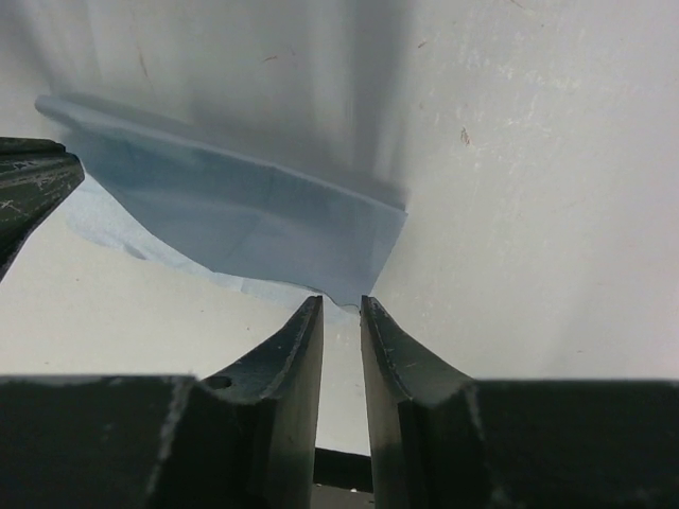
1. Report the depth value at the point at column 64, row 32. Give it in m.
0.138
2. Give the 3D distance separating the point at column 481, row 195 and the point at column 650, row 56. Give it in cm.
6.3
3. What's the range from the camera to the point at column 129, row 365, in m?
0.241
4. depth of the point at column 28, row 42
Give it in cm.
14.2
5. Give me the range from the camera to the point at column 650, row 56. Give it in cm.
12.1
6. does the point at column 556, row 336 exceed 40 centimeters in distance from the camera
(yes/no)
no
